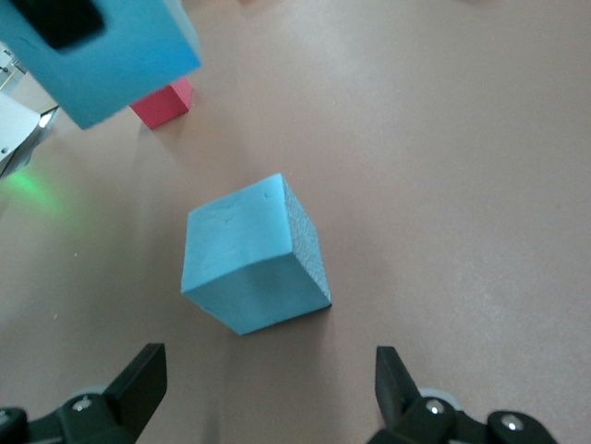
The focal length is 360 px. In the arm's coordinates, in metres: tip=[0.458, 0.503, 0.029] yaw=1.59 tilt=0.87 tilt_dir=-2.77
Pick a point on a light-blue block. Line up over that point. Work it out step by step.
Light-blue block: pixel (253, 272)
Going straight down, the gripper lands at: (305, 376)
Error right in the image: about -0.005 m
Error up in the image: about 0.036 m
Image right, in the arm's axes = (cos(yaw), sin(yaw)) = (cos(1.59), sin(1.59)) = (-0.019, 1.000)
Image up, in the arm's axes = (-sin(yaw), cos(yaw)) = (-1.000, -0.019)
Move = error right * image right + error up * image up = -0.005 * (-0.019, 1.000) + 0.036 * (-1.000, -0.019) = (-0.036, -0.006) m
New position = tip + move = (0.458, 0.503) + (-0.036, -0.006) = (0.422, 0.497) m
Length of the move = sqrt((-0.036)^2 + (-0.006)^2) = 0.036 m
Lined up before moving (within 0.02 m)? 0.036 >= 0.02, so no
